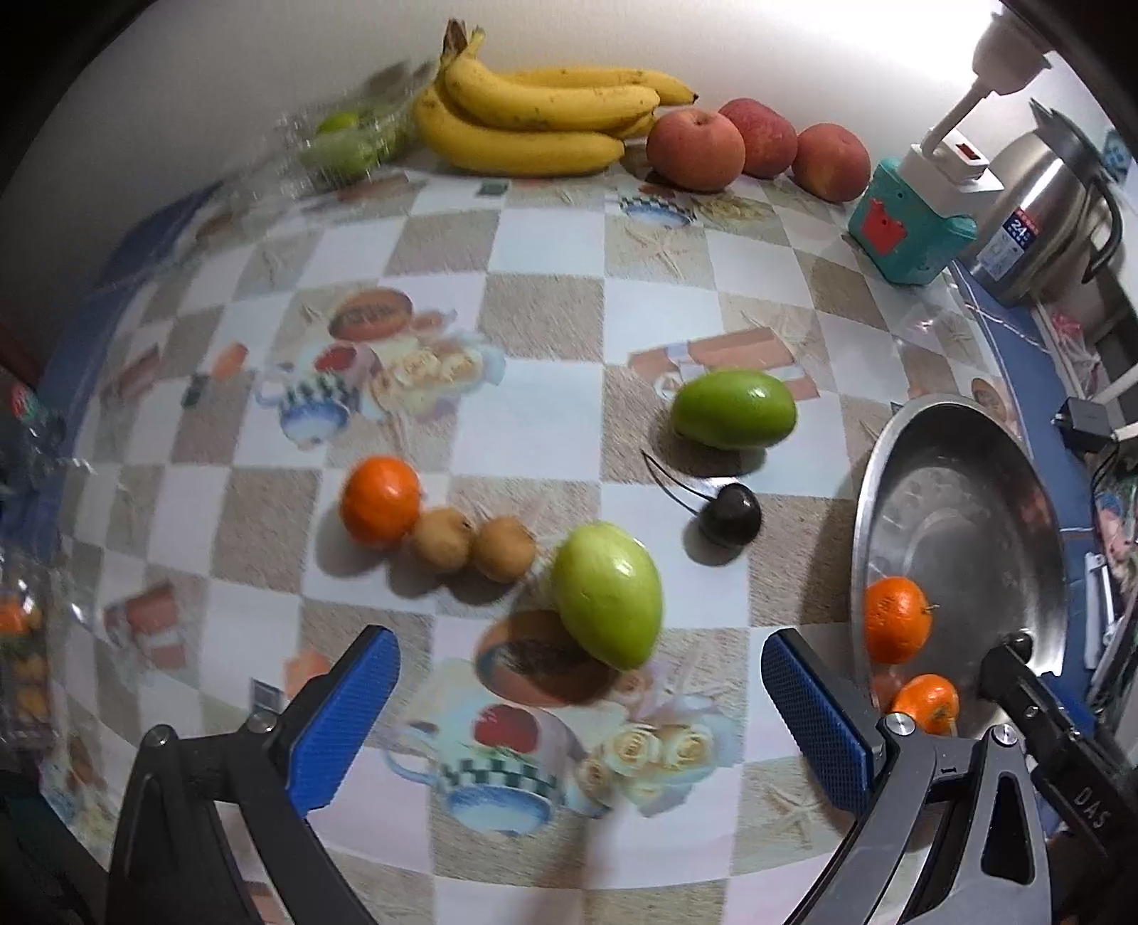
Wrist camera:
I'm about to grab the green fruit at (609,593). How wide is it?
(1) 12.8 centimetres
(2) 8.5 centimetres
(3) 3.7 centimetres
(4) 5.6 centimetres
3
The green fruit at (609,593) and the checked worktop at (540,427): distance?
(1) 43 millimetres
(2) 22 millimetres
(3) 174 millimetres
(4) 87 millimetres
4
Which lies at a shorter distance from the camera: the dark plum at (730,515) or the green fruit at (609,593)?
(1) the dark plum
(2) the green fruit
2
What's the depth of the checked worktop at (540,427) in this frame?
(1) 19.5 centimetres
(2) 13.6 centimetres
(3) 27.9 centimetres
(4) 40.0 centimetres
1
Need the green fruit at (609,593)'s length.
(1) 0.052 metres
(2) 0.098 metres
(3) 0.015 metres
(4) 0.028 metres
1
